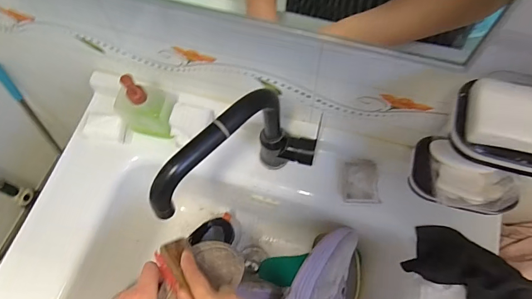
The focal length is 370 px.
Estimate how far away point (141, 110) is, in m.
0.556
